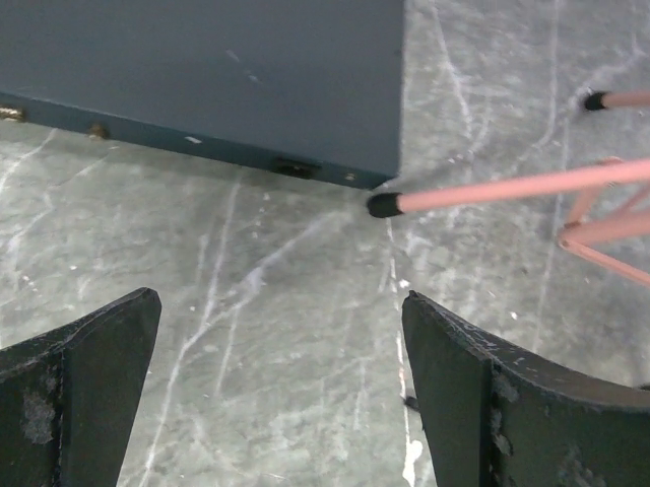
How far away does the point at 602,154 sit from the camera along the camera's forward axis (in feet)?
1.542

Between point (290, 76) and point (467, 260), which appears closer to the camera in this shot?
point (290, 76)

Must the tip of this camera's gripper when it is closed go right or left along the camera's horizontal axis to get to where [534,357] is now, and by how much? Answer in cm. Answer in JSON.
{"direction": "right", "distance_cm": 5.8}

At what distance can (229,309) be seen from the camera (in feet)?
0.977

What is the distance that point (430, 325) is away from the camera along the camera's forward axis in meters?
0.119

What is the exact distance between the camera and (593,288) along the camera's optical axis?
432 millimetres

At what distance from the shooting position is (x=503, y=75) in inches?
17.12

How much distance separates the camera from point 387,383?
0.334 m

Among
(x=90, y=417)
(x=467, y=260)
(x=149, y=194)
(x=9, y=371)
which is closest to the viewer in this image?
(x=9, y=371)

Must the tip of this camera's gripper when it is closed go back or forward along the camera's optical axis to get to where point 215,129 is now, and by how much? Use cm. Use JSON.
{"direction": "forward", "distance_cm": 12.1}

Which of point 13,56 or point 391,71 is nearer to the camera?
point 13,56

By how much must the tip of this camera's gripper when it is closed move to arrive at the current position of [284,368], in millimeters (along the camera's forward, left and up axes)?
(157, 13, -69)

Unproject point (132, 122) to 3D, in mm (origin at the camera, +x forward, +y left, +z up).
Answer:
(255, 116, 73)

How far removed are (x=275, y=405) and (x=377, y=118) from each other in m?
0.214

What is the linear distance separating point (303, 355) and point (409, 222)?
0.458ft

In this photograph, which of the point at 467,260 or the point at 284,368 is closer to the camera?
the point at 284,368

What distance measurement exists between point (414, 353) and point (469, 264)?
10.45 inches

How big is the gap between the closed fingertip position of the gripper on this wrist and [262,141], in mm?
158

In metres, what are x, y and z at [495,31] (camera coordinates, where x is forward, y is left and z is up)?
(0.441, -0.167, 0.208)

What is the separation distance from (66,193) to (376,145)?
0.209 meters

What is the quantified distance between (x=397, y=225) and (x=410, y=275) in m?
0.041

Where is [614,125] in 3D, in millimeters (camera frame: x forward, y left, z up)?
(485, -309, 126)

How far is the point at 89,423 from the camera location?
0.096 meters

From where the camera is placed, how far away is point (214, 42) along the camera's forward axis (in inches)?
10.98

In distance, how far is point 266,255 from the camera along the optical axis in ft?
1.032

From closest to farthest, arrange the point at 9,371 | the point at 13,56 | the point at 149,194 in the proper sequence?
1. the point at 9,371
2. the point at 13,56
3. the point at 149,194

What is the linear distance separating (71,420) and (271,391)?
0.728 feet
